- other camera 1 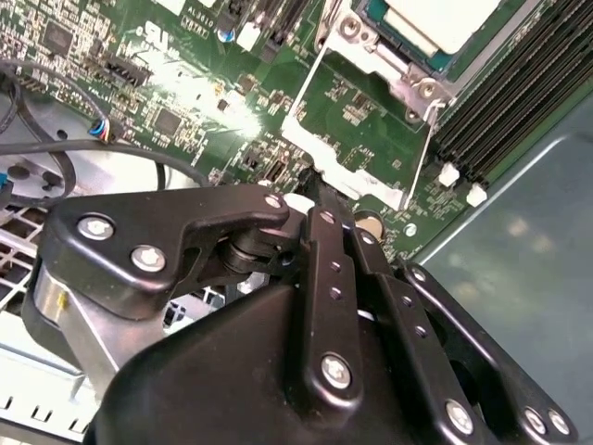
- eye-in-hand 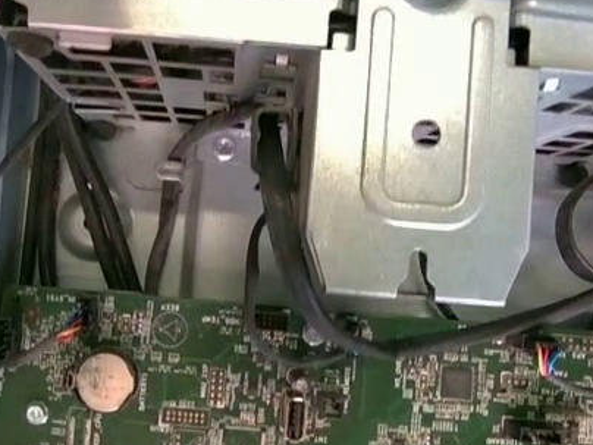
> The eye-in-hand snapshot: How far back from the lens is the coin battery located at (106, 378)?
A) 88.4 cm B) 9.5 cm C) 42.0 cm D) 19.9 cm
D)
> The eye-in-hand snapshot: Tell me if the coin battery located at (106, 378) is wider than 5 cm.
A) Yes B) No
B)
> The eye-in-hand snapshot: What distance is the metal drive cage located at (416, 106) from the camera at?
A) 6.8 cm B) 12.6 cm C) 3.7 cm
B)
